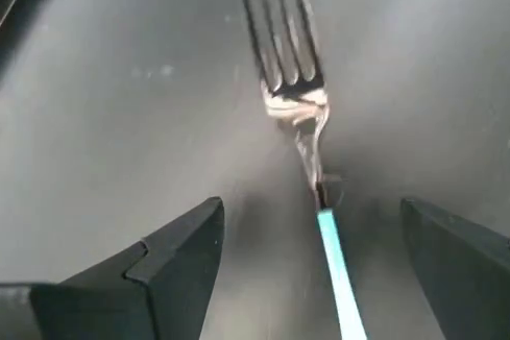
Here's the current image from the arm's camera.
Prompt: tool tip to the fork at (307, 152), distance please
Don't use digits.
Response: two centimetres

